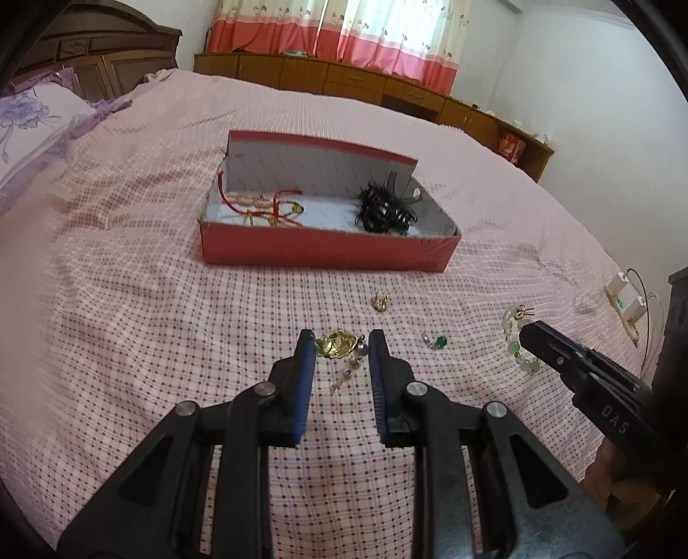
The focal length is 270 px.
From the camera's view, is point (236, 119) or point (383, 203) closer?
point (383, 203)

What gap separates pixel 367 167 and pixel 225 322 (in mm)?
279

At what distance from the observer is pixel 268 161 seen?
1.021 ft

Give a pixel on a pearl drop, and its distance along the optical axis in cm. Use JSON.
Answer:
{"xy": [338, 346], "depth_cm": 11.8}

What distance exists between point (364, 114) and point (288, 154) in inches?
29.68

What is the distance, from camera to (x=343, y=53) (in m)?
1.733

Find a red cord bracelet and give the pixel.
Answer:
(276, 209)

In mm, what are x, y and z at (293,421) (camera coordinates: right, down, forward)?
(-13, 40, 65)

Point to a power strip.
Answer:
(623, 301)

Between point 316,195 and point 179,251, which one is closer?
point 179,251

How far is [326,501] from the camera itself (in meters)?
0.109

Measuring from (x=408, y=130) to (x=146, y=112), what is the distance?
2.861 feet

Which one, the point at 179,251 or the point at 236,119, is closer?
the point at 179,251

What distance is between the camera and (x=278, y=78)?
1611 millimetres

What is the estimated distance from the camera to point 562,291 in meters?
0.333

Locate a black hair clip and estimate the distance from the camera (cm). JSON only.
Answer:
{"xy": [384, 211], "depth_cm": 30.8}

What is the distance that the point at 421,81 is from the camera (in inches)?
76.87

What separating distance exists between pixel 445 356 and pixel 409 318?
0.157 ft

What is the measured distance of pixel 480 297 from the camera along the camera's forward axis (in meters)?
0.278

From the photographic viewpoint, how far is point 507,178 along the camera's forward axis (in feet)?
2.476

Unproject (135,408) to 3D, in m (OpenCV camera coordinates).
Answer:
(-0.123, 0.080, 0.109)

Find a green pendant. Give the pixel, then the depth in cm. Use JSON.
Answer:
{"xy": [438, 341], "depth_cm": 21.3}

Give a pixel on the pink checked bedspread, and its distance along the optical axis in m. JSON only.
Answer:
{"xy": [128, 323], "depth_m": 0.149}
